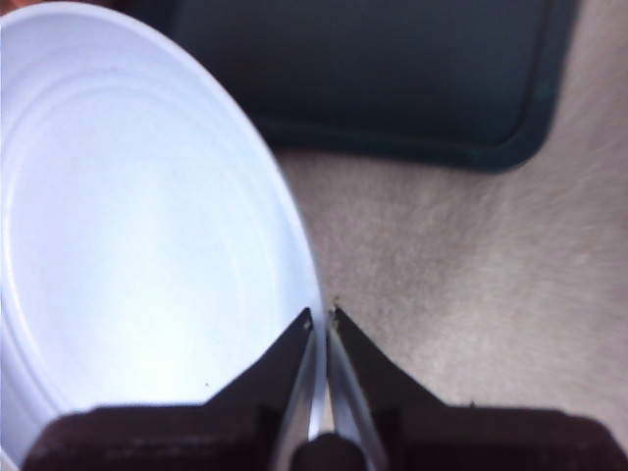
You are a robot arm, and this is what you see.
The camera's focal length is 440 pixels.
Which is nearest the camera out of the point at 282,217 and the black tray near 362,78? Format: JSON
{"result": "point at 282,217"}
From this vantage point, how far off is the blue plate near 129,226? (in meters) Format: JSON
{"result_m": 0.172}
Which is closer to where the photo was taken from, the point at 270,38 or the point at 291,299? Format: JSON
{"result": "point at 291,299"}
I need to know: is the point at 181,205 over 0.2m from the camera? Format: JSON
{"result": false}
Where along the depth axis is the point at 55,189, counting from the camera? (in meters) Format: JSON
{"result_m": 0.177}
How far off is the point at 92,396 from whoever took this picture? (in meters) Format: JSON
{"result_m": 0.190}
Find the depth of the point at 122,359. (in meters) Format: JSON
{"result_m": 0.184}
